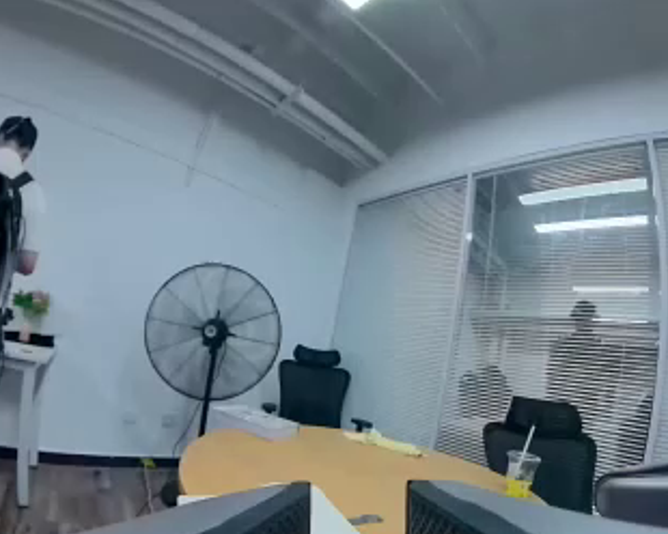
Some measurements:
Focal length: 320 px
> How far does point [141, 369] lie from the point of view of this shot?
around 1.91 metres
> Please compare point [281, 289] and point [380, 455] and say which is nearer to the camera.
point [380, 455]
> What is the true 3D distance from point [106, 317] to point [281, 289]?
around 1.27 metres
> Depth to point [190, 382], please.
around 1.79 metres
